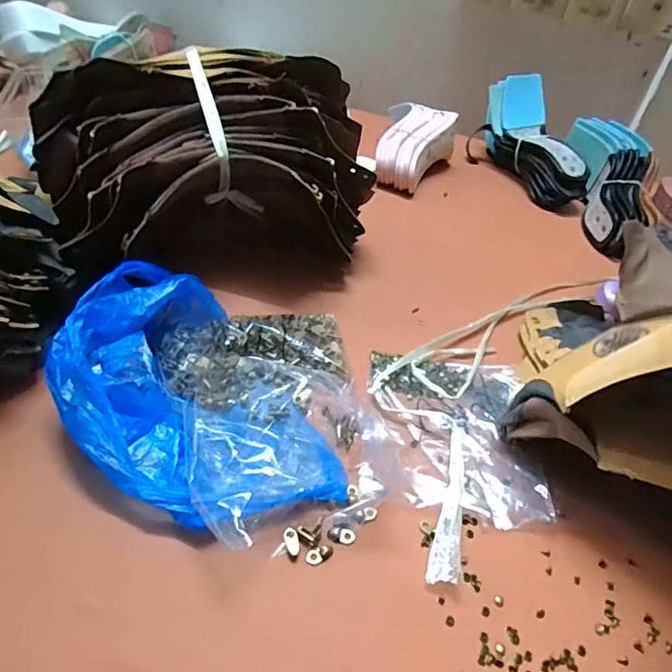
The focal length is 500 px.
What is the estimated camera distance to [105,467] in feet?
1.067

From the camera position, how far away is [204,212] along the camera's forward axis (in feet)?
1.675

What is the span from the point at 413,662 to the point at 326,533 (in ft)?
0.294

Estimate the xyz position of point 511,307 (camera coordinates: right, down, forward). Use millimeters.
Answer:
(189, -30, 533)

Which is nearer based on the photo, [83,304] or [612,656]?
[612,656]

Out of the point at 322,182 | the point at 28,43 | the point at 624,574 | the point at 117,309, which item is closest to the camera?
the point at 624,574

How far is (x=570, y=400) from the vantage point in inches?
12.87

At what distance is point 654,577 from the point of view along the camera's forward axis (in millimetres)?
344

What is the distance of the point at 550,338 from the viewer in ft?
1.615

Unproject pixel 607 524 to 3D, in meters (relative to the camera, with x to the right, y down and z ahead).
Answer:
(0.200, 0.139, 0.364)

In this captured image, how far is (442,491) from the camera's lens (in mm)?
366

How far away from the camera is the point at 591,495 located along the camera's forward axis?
14.80 inches

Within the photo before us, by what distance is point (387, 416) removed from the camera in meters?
0.413

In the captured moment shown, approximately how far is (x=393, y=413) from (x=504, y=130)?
0.580 m

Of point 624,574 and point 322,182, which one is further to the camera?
point 322,182

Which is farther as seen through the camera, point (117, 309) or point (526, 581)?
point (117, 309)

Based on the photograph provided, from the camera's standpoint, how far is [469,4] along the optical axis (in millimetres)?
813

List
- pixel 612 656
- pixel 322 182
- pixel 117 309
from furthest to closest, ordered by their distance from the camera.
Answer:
pixel 322 182
pixel 117 309
pixel 612 656

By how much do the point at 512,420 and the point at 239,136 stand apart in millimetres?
361

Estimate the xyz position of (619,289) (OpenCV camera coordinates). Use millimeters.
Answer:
(302, -49, 528)

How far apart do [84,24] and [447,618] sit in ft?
3.773

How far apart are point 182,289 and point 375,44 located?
29.51 inches

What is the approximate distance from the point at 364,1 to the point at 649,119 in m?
0.539
